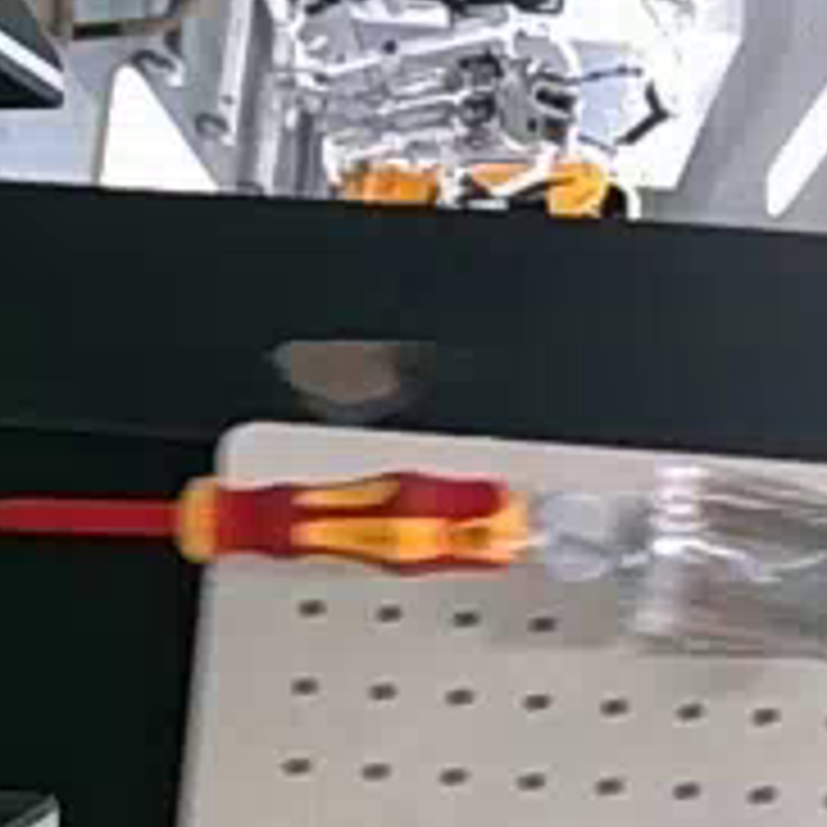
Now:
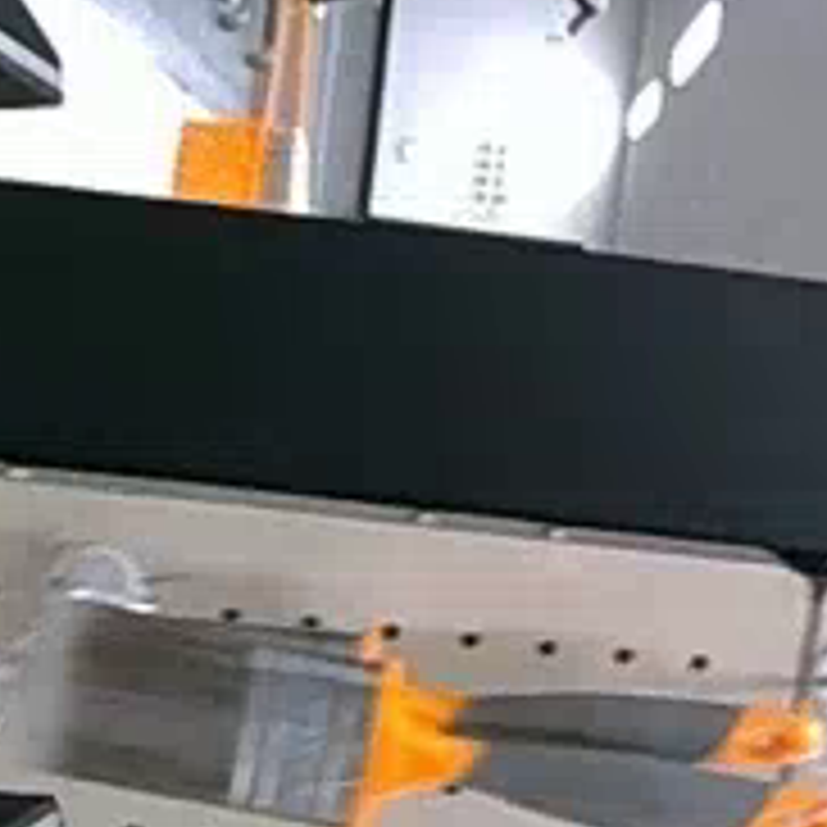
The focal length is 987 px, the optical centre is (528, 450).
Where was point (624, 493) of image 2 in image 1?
out of view
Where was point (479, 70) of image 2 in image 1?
hidden
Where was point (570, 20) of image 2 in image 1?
hidden
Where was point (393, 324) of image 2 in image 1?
[792, 312]
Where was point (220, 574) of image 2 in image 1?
hidden
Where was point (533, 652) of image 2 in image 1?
out of view
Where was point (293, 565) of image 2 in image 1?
hidden
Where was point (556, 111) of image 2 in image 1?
hidden
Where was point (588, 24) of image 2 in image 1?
hidden
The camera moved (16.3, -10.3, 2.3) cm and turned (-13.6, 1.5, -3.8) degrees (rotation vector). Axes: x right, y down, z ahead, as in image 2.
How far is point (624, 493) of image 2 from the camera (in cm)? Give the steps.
In image 1: out of view, so can't triangulate
Depth ≈ 39.1 cm
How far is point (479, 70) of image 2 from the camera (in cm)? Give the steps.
In image 1: hidden, so can't triangulate
Depth ≈ 529.1 cm
